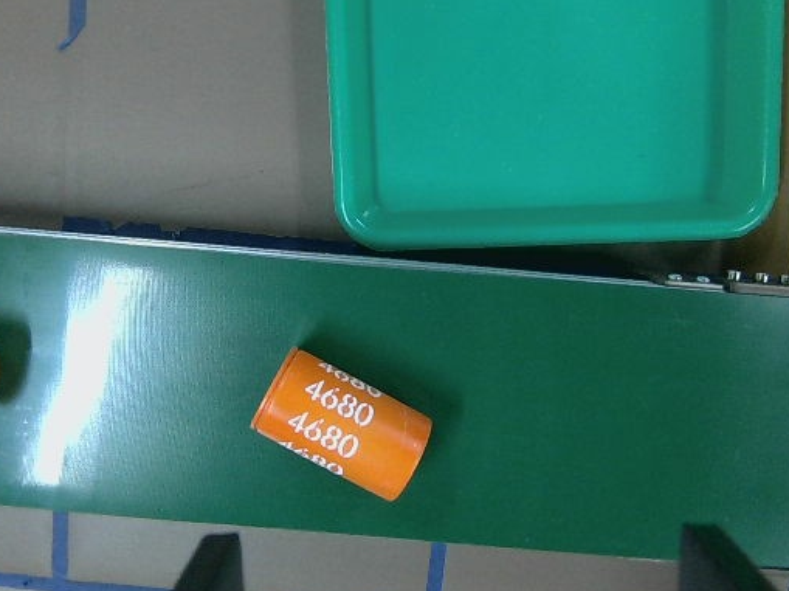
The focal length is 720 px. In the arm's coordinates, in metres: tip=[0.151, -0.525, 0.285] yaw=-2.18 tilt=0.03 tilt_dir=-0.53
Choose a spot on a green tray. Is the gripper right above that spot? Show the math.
Green tray: at (552, 76)
Where the gripper would land: (428, 361)
Offset right in the picture ≈ 0.077 m
Offset up in the picture ≈ 0.157 m
Picture right, in the arm's axes = (cos(yaw), sin(yaw)) = (cos(-2.18), sin(-2.18)) = (-0.572, -0.820)
Picture up, in the arm's axes = (-sin(yaw), cos(yaw)) = (0.820, -0.572)
Move = offset right · picture right + offset up · picture up = 0.077 · (-0.572, -0.820) + 0.157 · (0.820, -0.572) = (0.085, -0.153) m
New position = tip + move = (0.151, -0.525) + (0.085, -0.153) = (0.236, -0.678) m
Distance to move = √(0.085² + (-0.153)²) = 0.175 m
Lined up (within 0.02 m)? 0.175 ≥ 0.02, so no
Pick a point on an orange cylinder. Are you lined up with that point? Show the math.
Orange cylinder: at (323, 413)
Where the gripper would land: (428, 361)
Offset right in the picture ≈ -0.054 m
Offset up in the picture ≈ -0.022 m
Picture right, in the arm's axes = (cos(yaw), sin(yaw)) = (cos(-2.18), sin(-2.18)) = (-0.572, -0.820)
Picture up, in the arm's axes = (-sin(yaw), cos(yaw)) = (0.820, -0.572)
Move = offset right · picture right + offset up · picture up = -0.054 · (-0.572, -0.820) + (-0.022) · (0.820, -0.572) = (0.013, 0.057) m
New position = tip + move = (0.151, -0.525) + (0.013, 0.057) = (0.164, -0.468) m
Distance to move = √(0.013² + 0.057²) = 0.058 m
Lined up (within 0.02 m)? 0.058 ≥ 0.02, so no
